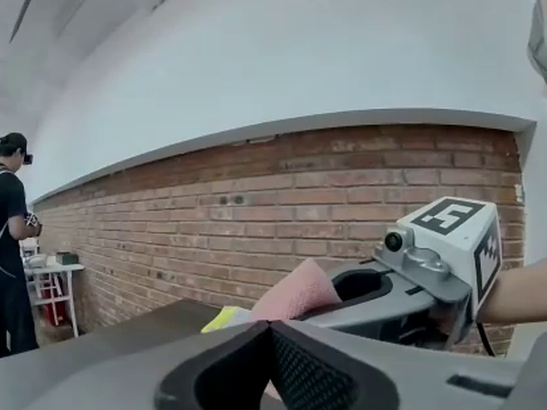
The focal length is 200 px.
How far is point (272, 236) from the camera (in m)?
0.737
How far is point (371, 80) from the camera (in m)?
0.490
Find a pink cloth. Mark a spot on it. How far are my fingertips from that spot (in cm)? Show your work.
Where the fingertips would meet: pixel (278, 313), depth: about 11.0 cm
Pink cloth: pixel (306, 289), depth: about 13.2 cm
Ahead = object depth - fingertip depth = 13.2 - 11.0 = 2.2 cm
Right of the fingertips: about 2.0 cm
Down from the fingertips: about -0.6 cm
Straight-line distance = sqrt(ahead^2 + right^2 + down^2) = sqrt(2.2^2 + 2.0^2 + (-0.6)^2) = 3.0 cm
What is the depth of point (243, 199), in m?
0.789
